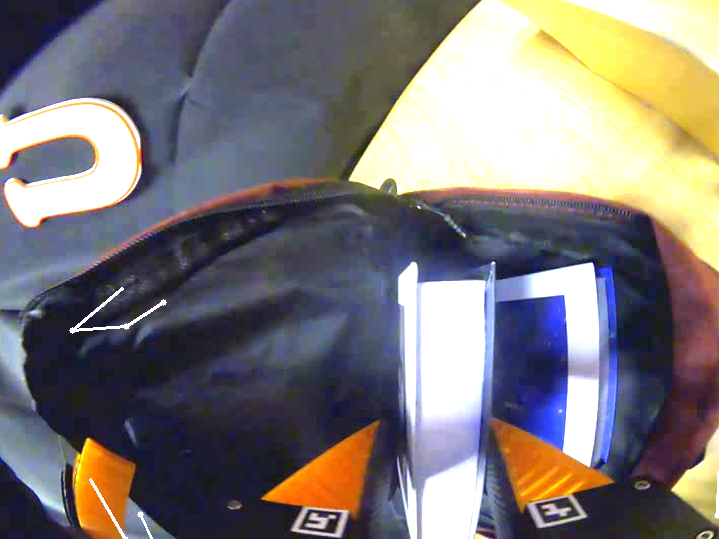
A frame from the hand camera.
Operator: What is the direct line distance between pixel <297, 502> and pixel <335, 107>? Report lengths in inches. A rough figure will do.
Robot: approximately 20 in
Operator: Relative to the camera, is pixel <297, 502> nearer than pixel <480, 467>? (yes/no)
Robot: yes
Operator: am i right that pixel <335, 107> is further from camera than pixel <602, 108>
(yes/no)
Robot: yes
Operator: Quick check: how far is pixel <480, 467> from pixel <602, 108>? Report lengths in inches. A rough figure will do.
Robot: approximately 12 in
